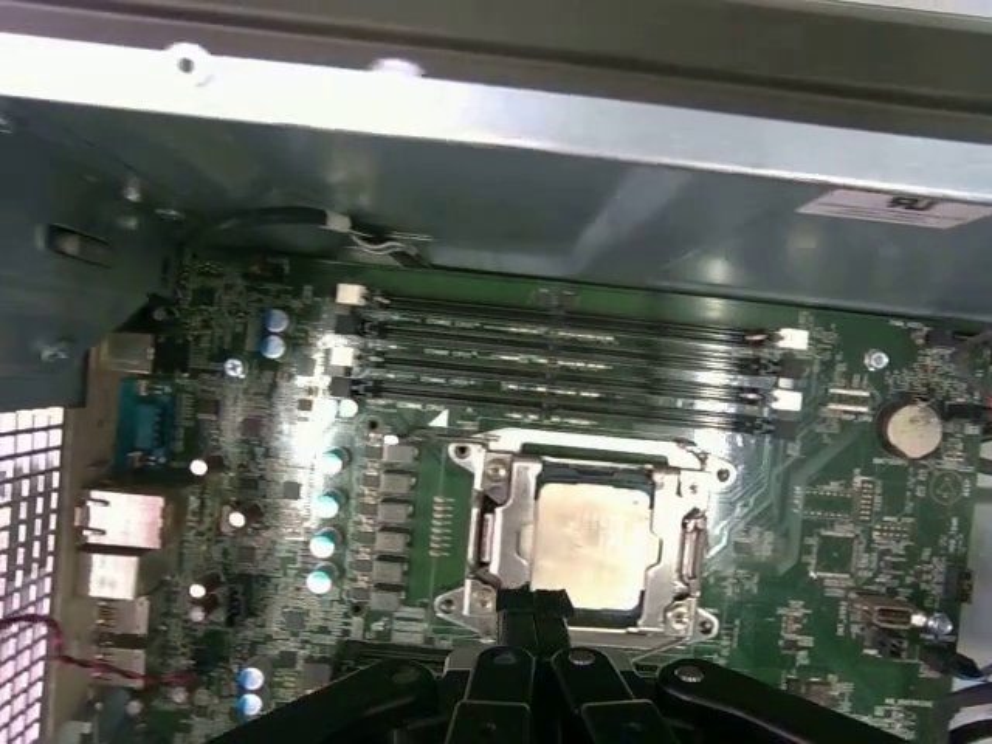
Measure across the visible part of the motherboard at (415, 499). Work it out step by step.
True size ≈ 30.8 cm
Opposite edges: (89, 499), (972, 499)
Apparent size = 972 - 89 = 883 px
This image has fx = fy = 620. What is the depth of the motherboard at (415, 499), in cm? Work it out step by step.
Depth = focal length × true size / apparent size = 620 × 30.8 / 883 = 21.6 cm
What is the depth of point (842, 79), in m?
0.068
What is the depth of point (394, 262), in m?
0.218
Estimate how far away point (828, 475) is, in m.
0.225
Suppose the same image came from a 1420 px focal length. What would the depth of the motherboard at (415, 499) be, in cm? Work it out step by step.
Depth = focal length × true size / apparent size = 1420 × 30.8 / 883 = 49.5 cm
